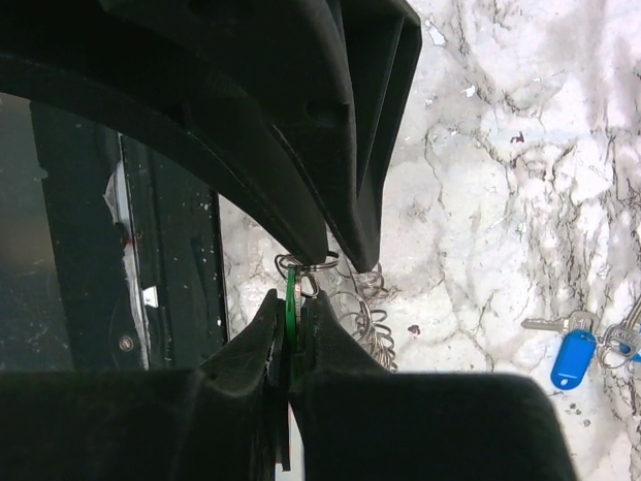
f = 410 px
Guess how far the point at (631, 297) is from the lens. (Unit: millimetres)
approximately 289mm
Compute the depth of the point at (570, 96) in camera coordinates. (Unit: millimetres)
approximately 267mm
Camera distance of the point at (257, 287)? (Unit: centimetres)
approximately 30.0cm
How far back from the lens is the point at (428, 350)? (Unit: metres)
approximately 0.303m
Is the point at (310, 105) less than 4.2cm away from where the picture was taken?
no
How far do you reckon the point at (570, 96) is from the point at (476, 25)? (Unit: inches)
approximately 3.1in
